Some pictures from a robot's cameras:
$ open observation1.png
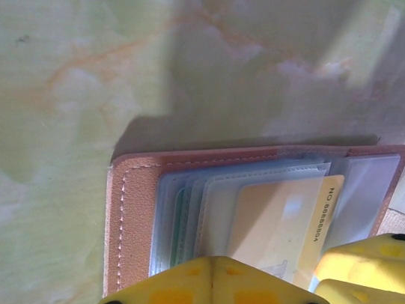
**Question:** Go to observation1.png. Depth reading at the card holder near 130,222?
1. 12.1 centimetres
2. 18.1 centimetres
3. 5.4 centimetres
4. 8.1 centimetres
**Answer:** 4.

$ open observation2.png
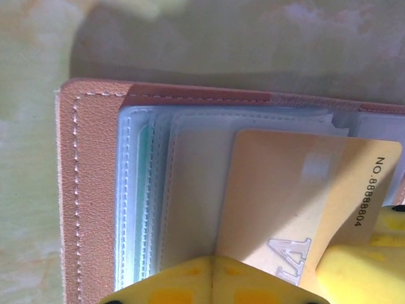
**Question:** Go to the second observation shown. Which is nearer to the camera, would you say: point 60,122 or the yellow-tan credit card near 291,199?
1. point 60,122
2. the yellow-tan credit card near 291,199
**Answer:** 1.

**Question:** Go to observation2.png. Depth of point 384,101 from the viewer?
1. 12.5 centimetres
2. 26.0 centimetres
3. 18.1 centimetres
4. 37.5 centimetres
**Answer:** 1.

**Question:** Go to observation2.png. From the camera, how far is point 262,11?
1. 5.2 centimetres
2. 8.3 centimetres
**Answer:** 2.

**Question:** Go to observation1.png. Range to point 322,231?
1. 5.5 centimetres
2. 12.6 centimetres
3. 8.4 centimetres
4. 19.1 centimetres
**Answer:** 2.

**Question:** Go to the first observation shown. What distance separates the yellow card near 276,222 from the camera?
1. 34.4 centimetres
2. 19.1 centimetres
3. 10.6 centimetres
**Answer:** 3.

